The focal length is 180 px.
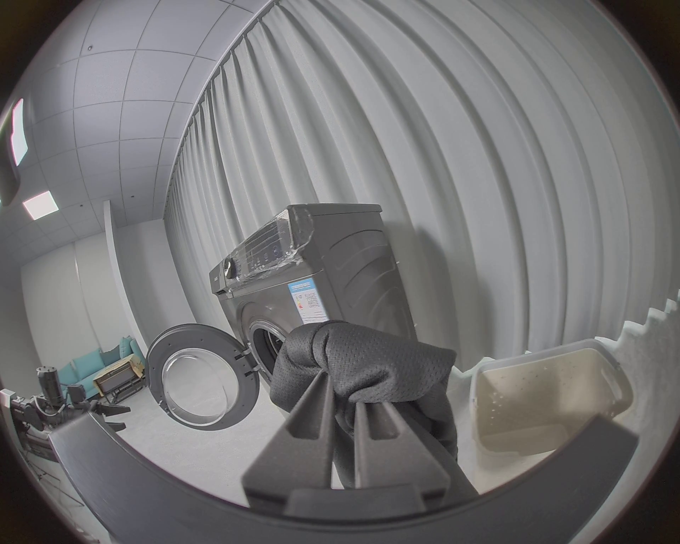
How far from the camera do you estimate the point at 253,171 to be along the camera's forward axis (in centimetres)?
111.2

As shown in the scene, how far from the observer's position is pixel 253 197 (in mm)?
1150

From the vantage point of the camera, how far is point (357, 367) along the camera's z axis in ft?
0.22

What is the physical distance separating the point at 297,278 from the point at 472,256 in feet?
2.30

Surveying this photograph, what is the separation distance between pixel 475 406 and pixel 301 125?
1.24 meters

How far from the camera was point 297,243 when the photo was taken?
300 mm

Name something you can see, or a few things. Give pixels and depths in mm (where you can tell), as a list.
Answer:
- laundry basket (560, 393)
- teal sofa (88, 364)
- black garment (369, 369): 66 mm

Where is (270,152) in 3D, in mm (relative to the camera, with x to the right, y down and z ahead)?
(-445, -753, 1010)

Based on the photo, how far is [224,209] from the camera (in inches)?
52.18

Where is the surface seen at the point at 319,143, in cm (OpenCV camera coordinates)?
(-10.4, -62.5, 79.3)

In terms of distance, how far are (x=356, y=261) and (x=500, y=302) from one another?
0.66 metres

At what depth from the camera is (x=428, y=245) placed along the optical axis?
2.322 feet

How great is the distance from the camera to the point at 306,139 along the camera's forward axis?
0.78 metres

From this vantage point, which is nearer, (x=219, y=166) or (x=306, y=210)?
(x=306, y=210)

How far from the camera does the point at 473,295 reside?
2.175 ft

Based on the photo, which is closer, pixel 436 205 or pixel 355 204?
pixel 355 204

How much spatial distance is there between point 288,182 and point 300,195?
108mm

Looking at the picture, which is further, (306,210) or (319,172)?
(319,172)
